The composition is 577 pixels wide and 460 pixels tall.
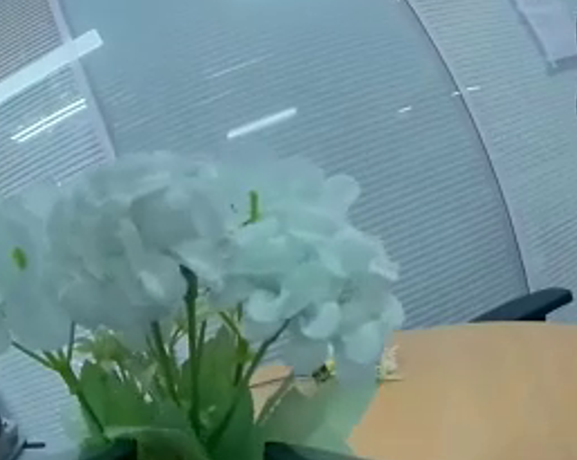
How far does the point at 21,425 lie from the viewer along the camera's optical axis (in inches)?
29.45

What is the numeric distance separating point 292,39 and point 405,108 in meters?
0.40

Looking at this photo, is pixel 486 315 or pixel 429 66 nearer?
pixel 486 315

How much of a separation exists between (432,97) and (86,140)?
1.07m

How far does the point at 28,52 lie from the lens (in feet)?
2.83

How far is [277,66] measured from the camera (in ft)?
3.26

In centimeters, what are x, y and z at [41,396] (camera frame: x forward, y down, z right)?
(77.5, 51.1, -74.0)

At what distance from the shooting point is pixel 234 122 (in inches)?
37.67

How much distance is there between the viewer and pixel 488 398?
1.274 feet

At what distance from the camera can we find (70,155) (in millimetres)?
861

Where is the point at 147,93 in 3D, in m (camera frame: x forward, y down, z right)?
(0.920, -0.419, -0.397)

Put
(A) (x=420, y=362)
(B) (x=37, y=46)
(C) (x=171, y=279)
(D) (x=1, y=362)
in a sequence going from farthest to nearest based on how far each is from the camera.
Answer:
(B) (x=37, y=46)
(D) (x=1, y=362)
(A) (x=420, y=362)
(C) (x=171, y=279)

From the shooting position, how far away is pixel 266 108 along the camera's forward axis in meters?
0.98

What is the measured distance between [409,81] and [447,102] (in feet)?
0.46

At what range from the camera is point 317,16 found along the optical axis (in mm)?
1036

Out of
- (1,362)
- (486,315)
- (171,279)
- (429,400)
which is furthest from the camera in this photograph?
(1,362)

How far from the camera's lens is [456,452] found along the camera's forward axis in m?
0.32

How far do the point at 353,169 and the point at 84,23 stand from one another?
97.5cm

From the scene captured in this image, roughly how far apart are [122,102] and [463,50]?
1.13 m

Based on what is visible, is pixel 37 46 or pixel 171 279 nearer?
pixel 171 279

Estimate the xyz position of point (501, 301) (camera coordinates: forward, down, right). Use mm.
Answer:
(1071, 213, 707)

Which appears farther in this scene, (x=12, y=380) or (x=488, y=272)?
(x=488, y=272)

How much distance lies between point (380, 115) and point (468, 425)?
883 mm
